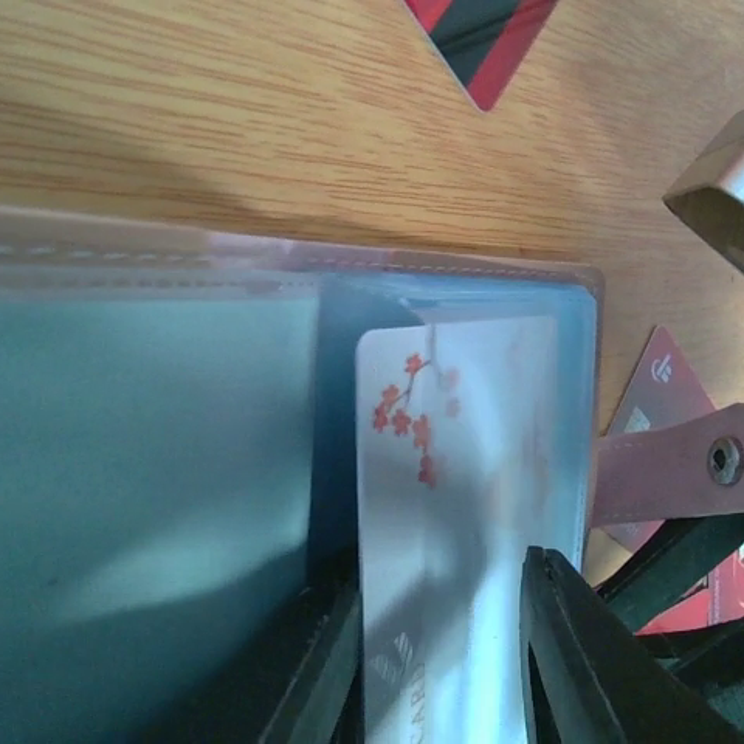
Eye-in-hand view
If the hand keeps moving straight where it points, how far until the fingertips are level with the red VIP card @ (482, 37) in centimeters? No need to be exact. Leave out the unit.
5
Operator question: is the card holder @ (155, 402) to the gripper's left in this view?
Yes
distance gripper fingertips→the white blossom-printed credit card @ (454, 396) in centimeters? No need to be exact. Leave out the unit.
3
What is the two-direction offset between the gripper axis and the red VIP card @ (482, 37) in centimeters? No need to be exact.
1 right and 8 up
